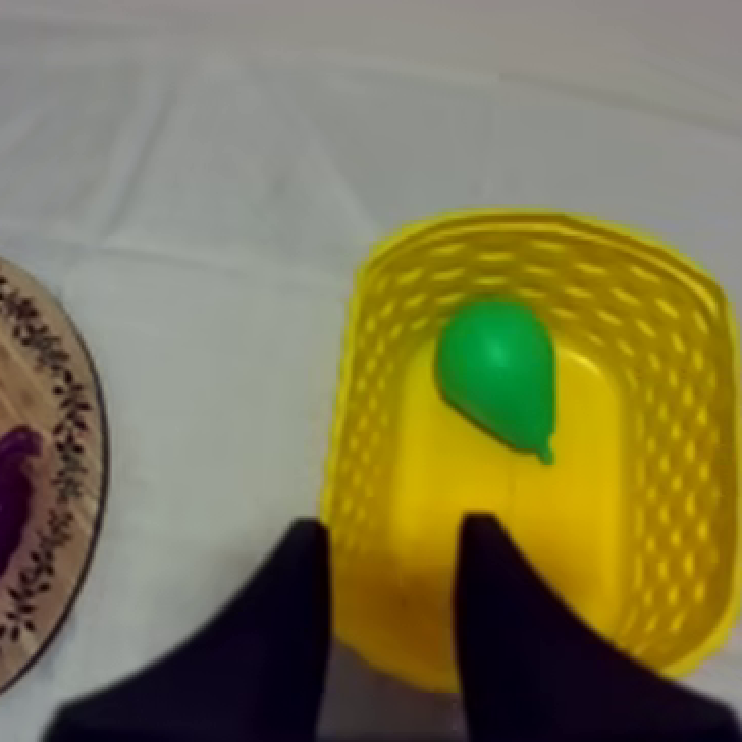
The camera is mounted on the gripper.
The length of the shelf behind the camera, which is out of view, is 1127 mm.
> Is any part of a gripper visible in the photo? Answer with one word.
Yes
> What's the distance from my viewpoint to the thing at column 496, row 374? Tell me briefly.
I'd estimate 38.9 cm.
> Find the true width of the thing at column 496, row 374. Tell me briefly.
Something like 6.0 cm.
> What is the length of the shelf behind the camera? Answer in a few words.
1127 mm
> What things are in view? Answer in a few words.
Yellow basket, green balloon-shaped object, patterned round board, purple object, white cloth, dark gripper jaws
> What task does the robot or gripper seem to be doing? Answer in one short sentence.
It seems to be putting objects into or taking them out of a container.
